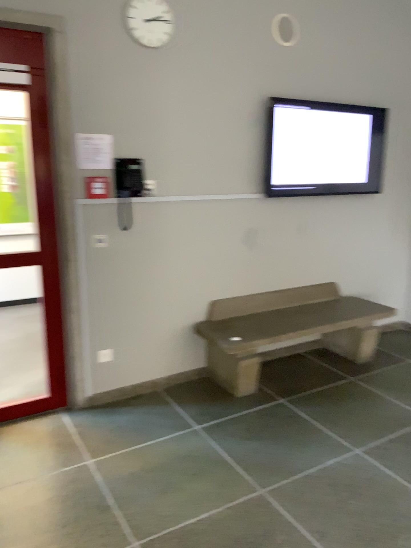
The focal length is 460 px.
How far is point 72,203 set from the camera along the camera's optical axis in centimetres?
289

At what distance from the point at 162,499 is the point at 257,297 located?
74.2 inches

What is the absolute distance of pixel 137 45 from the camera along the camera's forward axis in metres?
2.91

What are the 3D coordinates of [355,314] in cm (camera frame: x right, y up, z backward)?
(125, -39, -379)

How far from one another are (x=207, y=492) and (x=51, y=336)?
1.41 meters

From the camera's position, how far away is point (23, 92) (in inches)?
105

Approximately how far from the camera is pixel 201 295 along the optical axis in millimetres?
3545

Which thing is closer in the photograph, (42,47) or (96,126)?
(42,47)

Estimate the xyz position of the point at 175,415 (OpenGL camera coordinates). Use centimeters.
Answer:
(-19, -98, -304)

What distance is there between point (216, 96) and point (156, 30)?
24.1 inches

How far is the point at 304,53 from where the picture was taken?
3578 millimetres

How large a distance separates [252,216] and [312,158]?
694 mm

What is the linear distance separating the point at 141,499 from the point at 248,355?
1260 millimetres

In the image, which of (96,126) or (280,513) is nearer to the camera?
(280,513)

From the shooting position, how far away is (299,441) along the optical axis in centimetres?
276

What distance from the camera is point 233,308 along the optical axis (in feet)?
12.0

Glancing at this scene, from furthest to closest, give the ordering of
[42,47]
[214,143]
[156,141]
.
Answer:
[214,143]
[156,141]
[42,47]

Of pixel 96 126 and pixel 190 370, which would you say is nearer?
pixel 96 126

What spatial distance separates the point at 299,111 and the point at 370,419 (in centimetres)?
231

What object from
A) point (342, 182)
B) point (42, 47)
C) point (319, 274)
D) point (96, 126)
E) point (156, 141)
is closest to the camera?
point (42, 47)

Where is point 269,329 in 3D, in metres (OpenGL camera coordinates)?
(0.49, -0.46, -3.42)

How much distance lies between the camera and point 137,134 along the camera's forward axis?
3047 mm

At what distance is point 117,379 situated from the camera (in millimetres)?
3299
